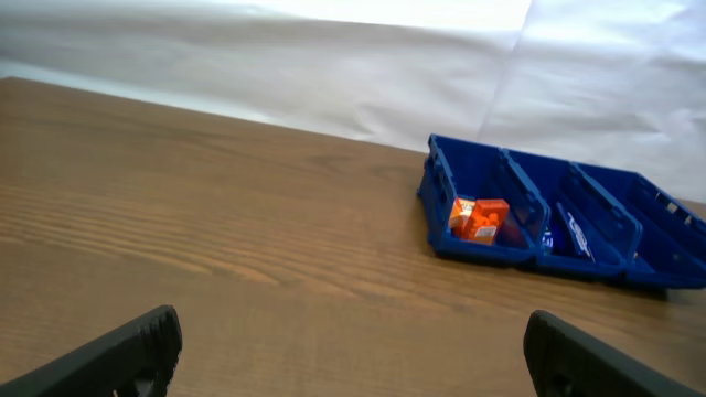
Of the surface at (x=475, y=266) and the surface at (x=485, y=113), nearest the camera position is the surface at (x=475, y=266).
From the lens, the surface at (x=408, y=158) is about 59.9 cm away.
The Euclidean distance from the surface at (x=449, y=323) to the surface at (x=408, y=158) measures 33.2 cm.
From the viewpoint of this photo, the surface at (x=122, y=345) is 7.8 cm away.
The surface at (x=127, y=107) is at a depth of 57.3 cm.
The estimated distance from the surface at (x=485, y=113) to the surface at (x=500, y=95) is 3.3 cm.
